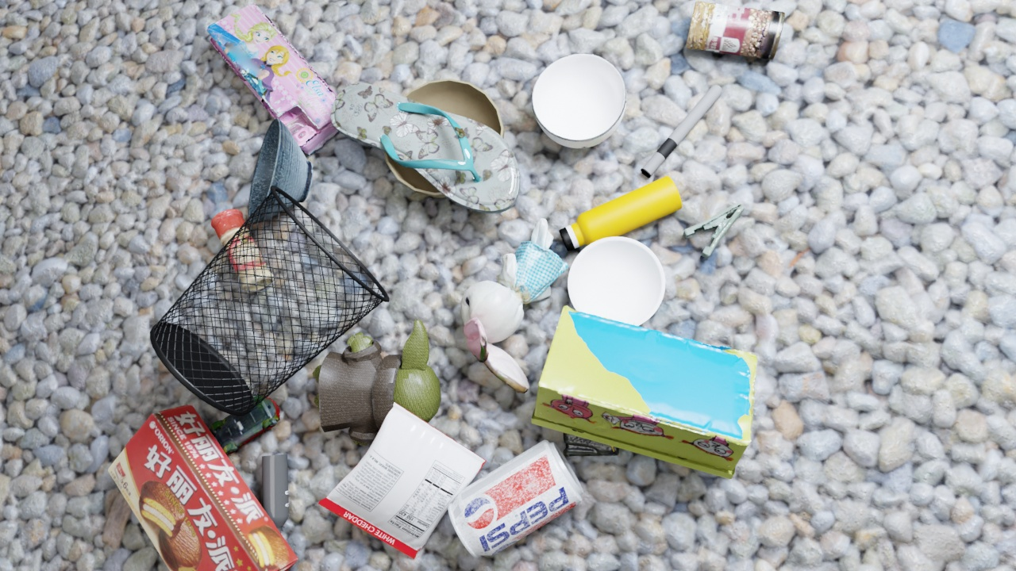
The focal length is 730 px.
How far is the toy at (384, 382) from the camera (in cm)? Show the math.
Endpoints: (317, 401), (436, 375)
Real size ~ 14.2 cm
Size in pixels = sqrt((436 - 317)**2 + (401 - 375)**2) = 122 px
Depth = focal length * real size / size in pixels = 730 * 14.2 / 122 = 85.0 cm
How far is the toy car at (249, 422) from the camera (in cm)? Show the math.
Endpoints: (218, 442), (277, 404)
Real size ~ 8.6 cm
Size in pixels = sqrt((277 - 218)**2 + (442 - 404)**2) = 70 px
Depth = focal length * real size / size in pixels = 730 * 8.6 / 70 = 89.7 cm
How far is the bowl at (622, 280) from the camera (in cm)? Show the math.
Endpoints: (567, 280), (665, 280)
Real size ~ 11.5 cm
Size in pixels = 665 - 567 = 98 px
Depth = focal length * real size / size in pixels = 730 * 11.5 / 98 = 85.7 cm
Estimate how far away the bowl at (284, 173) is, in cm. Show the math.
Endpoints: (276, 119), (251, 215)
Real size ~ 12.7 cm
Size in pixels = sqrt((276 - 251)**2 + (215 - 119)**2) = 99 px
Depth = focal length * real size / size in pixels = 730 * 12.7 / 99 = 93.6 cm
